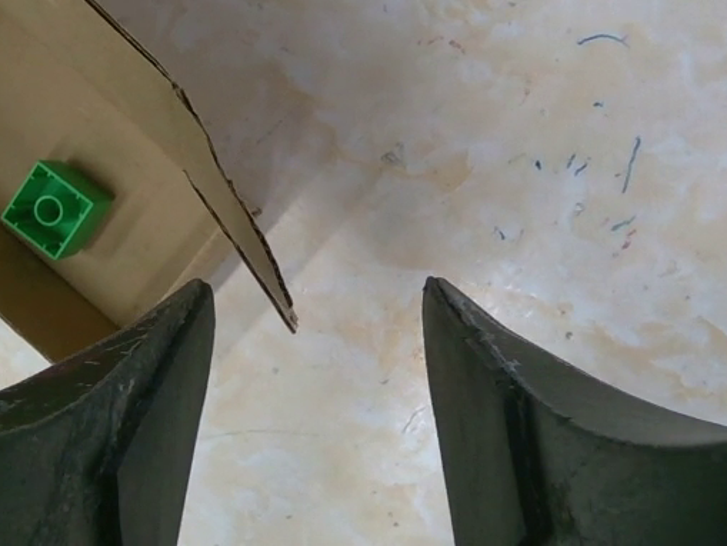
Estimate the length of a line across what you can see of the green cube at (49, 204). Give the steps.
True span ≈ 3.6 cm
Edges: (21, 185), (92, 233)
Span in pixels = √((92 - 21)² + (233 - 185)²) = 86 px
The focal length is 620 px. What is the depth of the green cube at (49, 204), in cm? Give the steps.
Depth = focal length × true span / span in pixels = 620 × 3.6 / 86 = 26.0 cm
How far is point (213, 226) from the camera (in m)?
0.28
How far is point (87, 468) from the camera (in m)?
0.07
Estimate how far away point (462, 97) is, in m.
0.27
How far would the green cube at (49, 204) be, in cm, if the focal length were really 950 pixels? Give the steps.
Depth = focal length × true span / span in pixels = 950 × 3.6 / 86 = 39.8 cm
